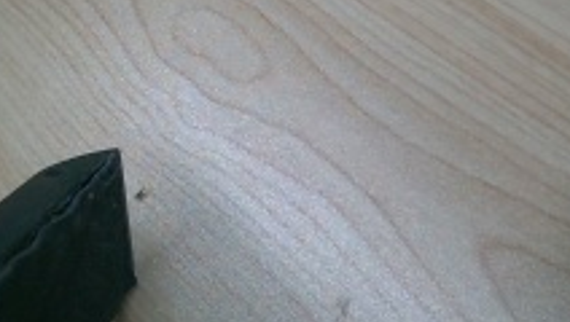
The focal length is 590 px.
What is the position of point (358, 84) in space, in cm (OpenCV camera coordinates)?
(1.5, -1.5, 11.4)

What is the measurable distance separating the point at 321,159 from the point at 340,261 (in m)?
0.020

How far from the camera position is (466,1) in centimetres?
12.2

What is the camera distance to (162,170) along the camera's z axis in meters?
0.110

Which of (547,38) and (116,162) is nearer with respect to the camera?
(116,162)

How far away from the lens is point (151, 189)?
10.9cm

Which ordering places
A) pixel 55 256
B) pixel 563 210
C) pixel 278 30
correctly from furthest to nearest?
pixel 278 30, pixel 563 210, pixel 55 256

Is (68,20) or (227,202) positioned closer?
(227,202)

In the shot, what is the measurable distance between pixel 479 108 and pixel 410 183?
0.021 metres

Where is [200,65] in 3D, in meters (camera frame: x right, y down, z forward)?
(-0.017, -0.019, 0.119)

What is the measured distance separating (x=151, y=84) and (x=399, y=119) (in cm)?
4.9

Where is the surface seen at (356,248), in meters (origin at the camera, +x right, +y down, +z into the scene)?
(0.012, 0.015, 0.100)

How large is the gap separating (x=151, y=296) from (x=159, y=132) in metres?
0.031

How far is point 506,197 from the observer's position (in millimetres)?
102

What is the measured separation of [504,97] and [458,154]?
0.052 feet

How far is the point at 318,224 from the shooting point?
103 millimetres

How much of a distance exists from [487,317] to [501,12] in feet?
0.211

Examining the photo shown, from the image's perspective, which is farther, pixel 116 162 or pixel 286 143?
pixel 286 143

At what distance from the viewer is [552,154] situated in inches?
4.11

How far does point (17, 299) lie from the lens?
0.064 m

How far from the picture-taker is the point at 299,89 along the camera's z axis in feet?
0.377

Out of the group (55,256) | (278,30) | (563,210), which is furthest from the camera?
(278,30)

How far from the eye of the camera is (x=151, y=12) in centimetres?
12.7
